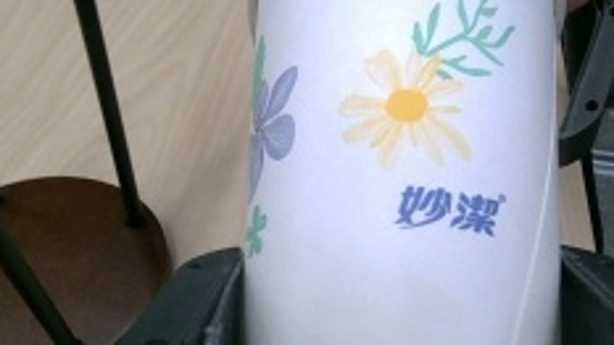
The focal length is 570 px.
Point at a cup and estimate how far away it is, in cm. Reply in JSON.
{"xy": [401, 233], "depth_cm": 7.2}
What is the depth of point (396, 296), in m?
0.071
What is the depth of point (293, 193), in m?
0.079
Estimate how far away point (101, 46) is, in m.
0.184
